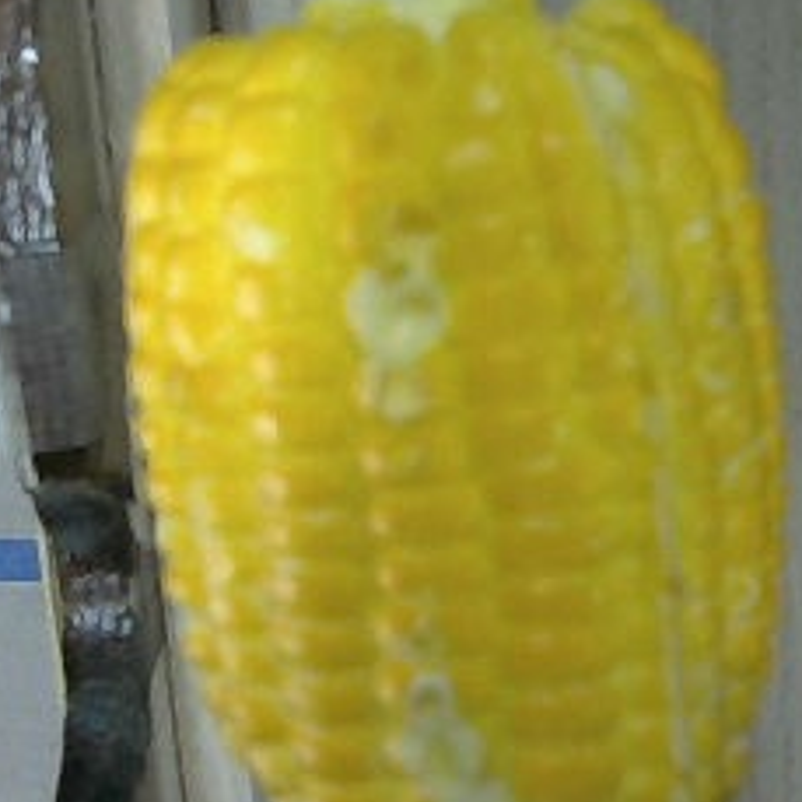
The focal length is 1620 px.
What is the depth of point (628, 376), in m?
0.110
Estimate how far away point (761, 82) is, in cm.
18.8
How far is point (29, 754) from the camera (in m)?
0.374
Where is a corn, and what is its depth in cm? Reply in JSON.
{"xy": [460, 390], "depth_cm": 10.7}
